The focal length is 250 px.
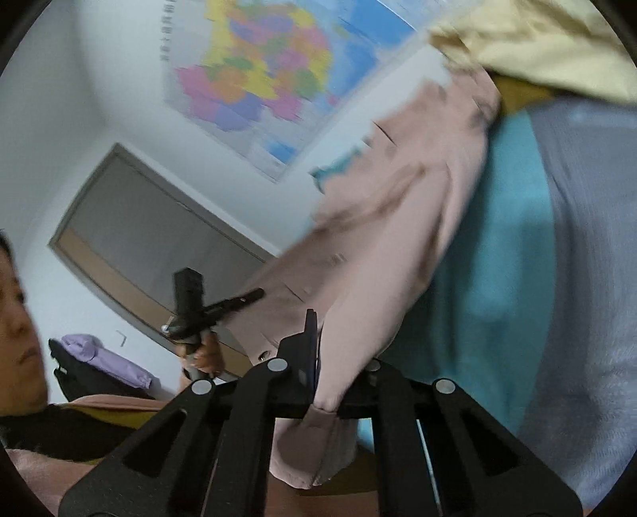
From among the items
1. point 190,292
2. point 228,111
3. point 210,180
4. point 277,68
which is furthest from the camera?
point 210,180

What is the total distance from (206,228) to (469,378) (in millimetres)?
1647

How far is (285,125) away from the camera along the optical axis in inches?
25.66

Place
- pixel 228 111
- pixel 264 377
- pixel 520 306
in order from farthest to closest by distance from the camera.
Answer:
pixel 228 111
pixel 520 306
pixel 264 377

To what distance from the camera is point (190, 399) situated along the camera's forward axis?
60 mm

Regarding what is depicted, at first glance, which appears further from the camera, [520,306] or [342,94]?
[342,94]

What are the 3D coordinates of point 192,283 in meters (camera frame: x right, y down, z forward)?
(-0.223, 0.046, 0.379)

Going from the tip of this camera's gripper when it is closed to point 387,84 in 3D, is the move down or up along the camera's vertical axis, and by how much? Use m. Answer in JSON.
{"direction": "up", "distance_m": 0.398}

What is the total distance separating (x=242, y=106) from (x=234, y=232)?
3.392 ft

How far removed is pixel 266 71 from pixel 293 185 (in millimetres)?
478

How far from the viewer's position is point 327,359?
0.282 feet

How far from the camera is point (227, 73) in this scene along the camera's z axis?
1.717ft

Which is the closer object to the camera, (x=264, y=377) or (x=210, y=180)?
(x=264, y=377)

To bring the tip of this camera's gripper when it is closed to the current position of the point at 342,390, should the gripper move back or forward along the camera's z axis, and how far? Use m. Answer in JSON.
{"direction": "back", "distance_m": 0.056}

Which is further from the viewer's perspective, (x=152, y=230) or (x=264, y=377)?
(x=152, y=230)

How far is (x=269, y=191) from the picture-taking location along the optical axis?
105.0 centimetres

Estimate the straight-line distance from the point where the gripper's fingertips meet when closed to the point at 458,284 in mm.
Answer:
122

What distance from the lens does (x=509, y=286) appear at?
0.456ft

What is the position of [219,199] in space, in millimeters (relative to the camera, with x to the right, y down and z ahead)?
(-628, -354, 1400)

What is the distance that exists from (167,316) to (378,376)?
1718 millimetres

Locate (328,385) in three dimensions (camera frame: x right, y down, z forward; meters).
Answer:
(0.002, 0.044, 0.075)

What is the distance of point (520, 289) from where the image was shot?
5.08 inches

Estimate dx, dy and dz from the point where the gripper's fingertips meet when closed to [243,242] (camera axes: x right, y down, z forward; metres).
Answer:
(-0.522, -0.130, 1.462)

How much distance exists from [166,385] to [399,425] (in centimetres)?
192.9

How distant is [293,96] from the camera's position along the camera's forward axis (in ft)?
1.782

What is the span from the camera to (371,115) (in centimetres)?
50.0

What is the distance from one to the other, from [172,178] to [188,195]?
17.8cm
